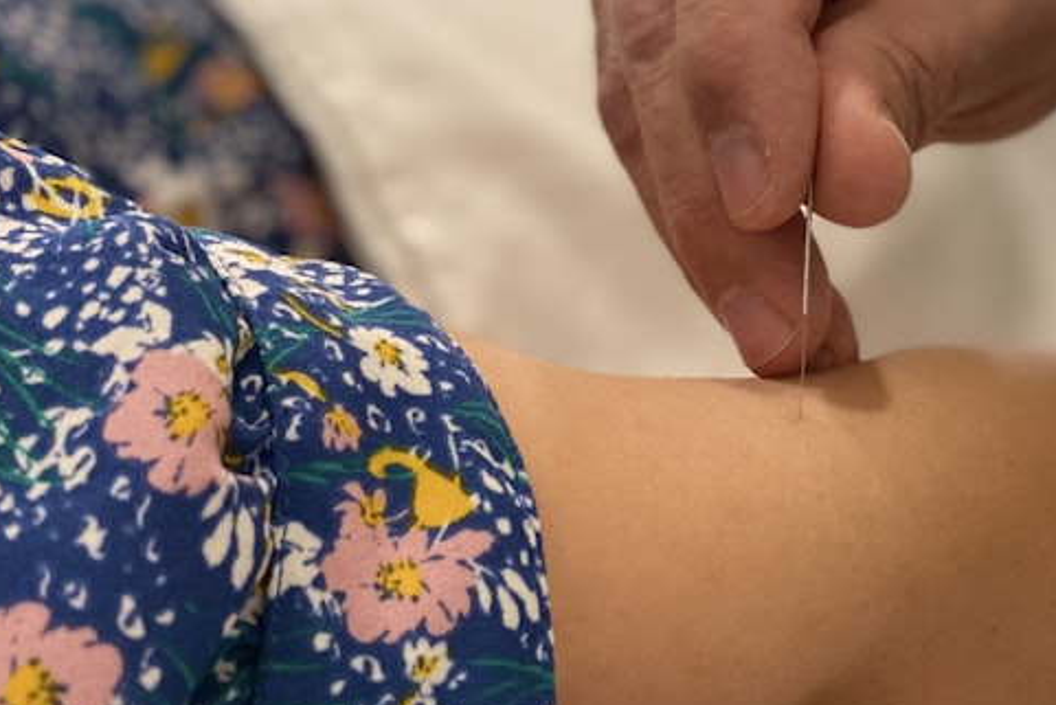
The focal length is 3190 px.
Say the depth of the acupuncture needle. (Unit: cm) Number only. 58.4
the spot at (275, 521) or the spot at (582, 284) nearer to camera spot at (275, 521)
I'm checking: the spot at (36, 187) further than 110 cm from the camera? Write 1 for yes and 0 for no. 0
Does the spot at (319, 475) fall at a range of less than 20 cm from the camera? Write 1 for yes and 0 for no. 0
Find the real distance, not the image one, between the acupuncture needle at (804, 301) and the spot at (582, 284). (Unit: cm) Number only. 27.4
Using depth, how far is the spot at (275, 521) from the spot at (36, 187) in cm? Number only. 7.1
